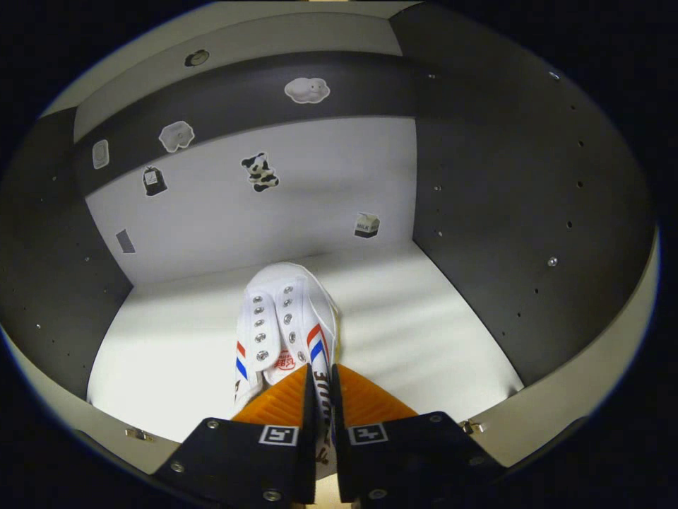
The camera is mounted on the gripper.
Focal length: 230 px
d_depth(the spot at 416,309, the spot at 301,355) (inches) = 3
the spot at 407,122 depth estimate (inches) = 9
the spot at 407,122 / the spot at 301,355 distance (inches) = 12
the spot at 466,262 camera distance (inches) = 9
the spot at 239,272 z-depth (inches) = 12
